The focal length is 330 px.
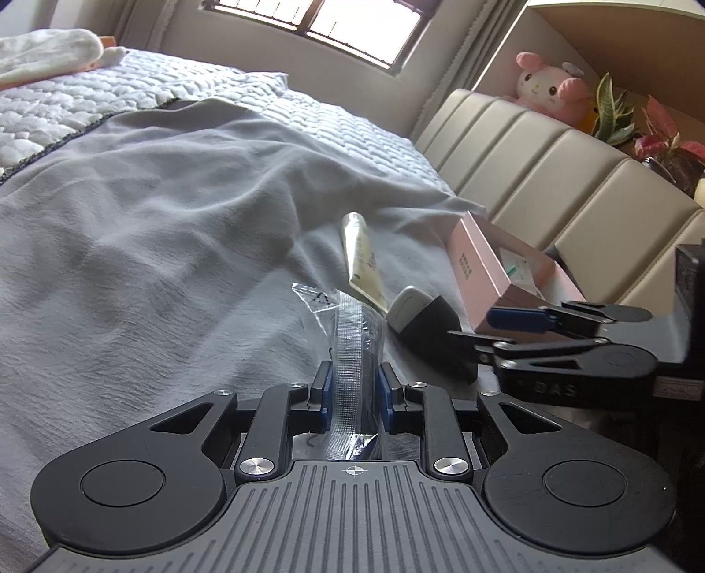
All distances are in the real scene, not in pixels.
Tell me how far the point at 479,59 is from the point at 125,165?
209.9cm

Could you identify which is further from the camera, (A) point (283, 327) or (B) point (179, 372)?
(A) point (283, 327)

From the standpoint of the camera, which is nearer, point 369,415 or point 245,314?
point 369,415

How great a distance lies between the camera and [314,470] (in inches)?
2.37

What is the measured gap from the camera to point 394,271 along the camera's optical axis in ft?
1.129

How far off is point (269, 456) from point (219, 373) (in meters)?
0.114

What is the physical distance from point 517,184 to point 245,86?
0.781 meters

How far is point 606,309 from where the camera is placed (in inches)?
7.98

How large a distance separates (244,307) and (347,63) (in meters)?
2.090

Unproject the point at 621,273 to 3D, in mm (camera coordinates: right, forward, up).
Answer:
(401, 373, 24)

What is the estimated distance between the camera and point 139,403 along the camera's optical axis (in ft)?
0.407

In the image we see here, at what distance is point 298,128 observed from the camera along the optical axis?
0.670 metres

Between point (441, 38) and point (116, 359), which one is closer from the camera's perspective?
point (116, 359)

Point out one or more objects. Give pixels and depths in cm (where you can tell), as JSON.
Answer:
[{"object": "beige padded headboard", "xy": [551, 176], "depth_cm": 55.8}, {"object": "pink box", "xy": [476, 269], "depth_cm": 37.0}, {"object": "clear plastic bag", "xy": [353, 335]}, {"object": "pink plush toy", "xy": [546, 88], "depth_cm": 91.7}]

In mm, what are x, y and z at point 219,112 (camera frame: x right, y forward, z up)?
(-208, 430, 275)

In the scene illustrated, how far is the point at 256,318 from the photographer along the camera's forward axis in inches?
8.19

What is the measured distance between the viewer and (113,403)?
116 millimetres

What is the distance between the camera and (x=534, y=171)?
60.8 centimetres
